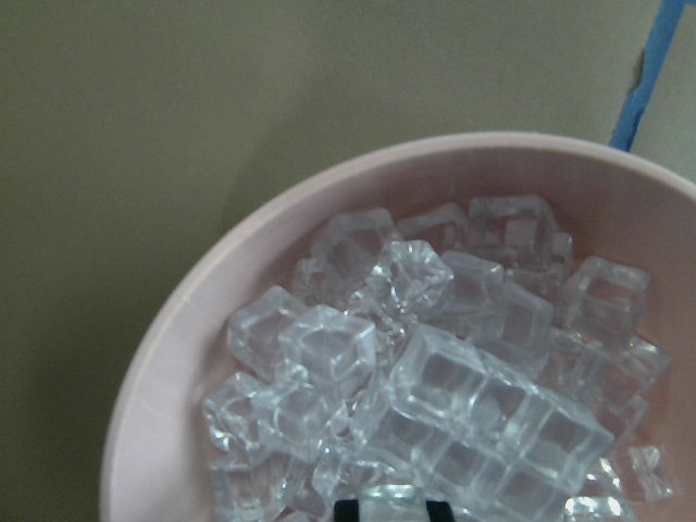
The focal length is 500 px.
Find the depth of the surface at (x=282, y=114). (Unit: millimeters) 209 mm
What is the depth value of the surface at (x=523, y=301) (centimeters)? 17.6 cm
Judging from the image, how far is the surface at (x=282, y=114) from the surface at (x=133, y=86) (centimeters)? 6.2 cm
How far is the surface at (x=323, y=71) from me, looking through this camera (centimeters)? 20.7 cm
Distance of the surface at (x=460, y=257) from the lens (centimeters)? 17.3 cm
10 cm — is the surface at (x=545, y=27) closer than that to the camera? no
